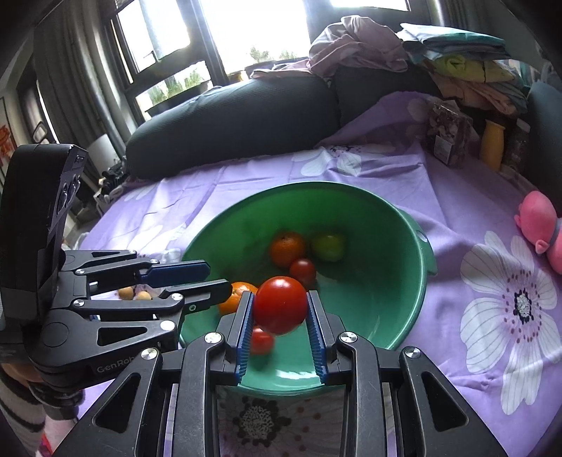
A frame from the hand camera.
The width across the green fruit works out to 35 mm.
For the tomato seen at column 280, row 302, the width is 28 mm.
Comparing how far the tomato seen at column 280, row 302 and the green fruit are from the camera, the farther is the green fruit.
